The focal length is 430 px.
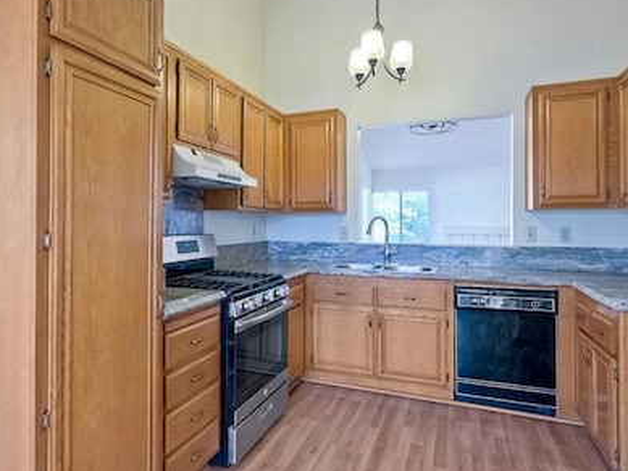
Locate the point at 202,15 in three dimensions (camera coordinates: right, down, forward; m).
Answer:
(-0.89, -1.75, 3.27)

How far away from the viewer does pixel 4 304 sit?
3.99 feet

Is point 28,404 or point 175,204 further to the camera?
point 175,204

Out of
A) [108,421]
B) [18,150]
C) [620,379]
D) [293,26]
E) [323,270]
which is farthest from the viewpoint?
[293,26]

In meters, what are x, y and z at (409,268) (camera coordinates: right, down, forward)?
(0.76, 0.26, 3.69)

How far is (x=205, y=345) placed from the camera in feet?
6.94

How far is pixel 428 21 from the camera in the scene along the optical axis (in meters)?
3.71

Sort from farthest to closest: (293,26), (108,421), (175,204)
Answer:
(293,26) → (175,204) → (108,421)

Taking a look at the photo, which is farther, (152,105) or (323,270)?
(323,270)

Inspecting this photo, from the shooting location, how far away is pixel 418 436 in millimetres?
2770

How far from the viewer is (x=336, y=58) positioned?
3.97 m

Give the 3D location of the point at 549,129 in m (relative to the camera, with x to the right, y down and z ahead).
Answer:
(1.62, -0.75, 3.20)

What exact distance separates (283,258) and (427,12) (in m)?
2.49

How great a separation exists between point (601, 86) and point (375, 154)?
1728 millimetres

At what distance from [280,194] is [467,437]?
2193 millimetres

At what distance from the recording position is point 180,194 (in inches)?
115

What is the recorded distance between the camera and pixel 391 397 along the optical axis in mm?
3327

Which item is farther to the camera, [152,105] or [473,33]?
[473,33]

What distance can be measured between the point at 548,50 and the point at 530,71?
187mm

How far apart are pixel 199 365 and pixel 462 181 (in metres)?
3.13

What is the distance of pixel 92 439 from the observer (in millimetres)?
1427

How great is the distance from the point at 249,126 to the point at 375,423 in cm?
223

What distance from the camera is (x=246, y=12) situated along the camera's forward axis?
3.84 metres
